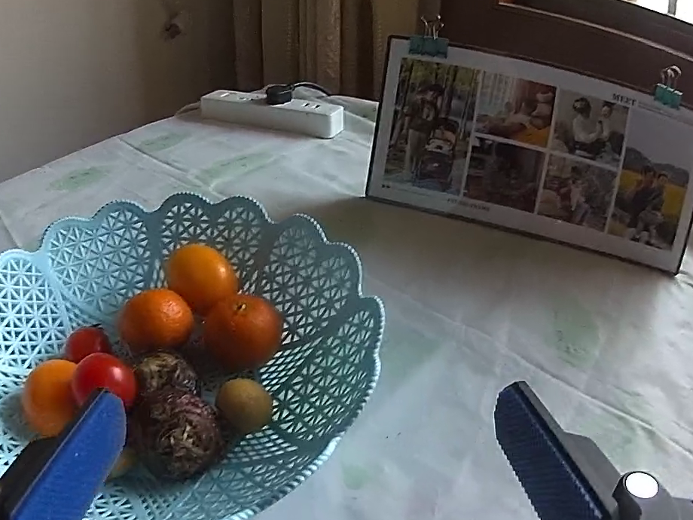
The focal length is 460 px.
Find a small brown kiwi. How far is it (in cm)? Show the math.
Pixel: (245, 402)
Endpoints: (234, 378), (255, 430)
Size in pixels = √((255 − 234)² + (430 − 378)²) = 56 px
Real size ≈ 2.5 cm
Depth = focal length × real size ÷ size in pixels = 460 × 2.5 ÷ 56 = 20.5 cm
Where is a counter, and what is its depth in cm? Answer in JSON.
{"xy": [541, 363], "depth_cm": 24.2}
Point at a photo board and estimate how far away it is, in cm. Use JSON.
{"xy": [541, 160], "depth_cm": 33.8}
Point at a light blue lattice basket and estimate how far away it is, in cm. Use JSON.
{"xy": [315, 288], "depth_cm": 24.5}
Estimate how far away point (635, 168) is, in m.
0.307
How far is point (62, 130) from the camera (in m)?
0.724
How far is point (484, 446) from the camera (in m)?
0.200
